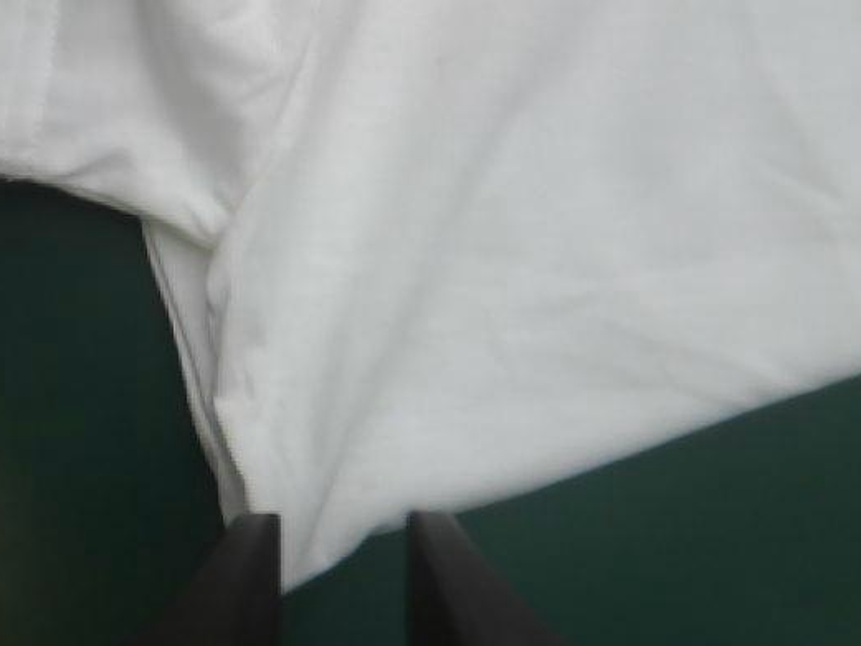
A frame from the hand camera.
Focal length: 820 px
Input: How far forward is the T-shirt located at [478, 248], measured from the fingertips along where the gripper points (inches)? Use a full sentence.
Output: To be level with the T-shirt located at [478, 248], the gripper must still advance 3.3 inches.
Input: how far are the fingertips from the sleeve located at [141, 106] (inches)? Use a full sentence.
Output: Measured from the fingertips, the sleeve located at [141, 106] is 4.0 inches away.
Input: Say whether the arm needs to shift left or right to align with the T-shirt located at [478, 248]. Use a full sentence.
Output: Aligning the TCP with the T-shirt located at [478, 248] requires a shift to the right.
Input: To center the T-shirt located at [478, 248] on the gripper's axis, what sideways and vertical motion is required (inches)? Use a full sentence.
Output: The in-plane displacement from the gripper axis to the T-shirt located at [478, 248] amounts to 1.2 inches to the right and 1.1 inches up.
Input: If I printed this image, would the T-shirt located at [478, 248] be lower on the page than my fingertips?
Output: No.
